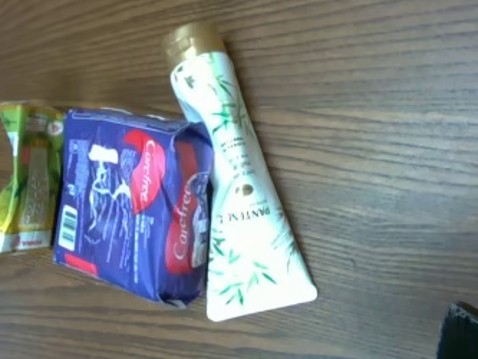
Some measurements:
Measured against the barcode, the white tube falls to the right in the image.
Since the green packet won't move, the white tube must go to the left in the image to meet it.
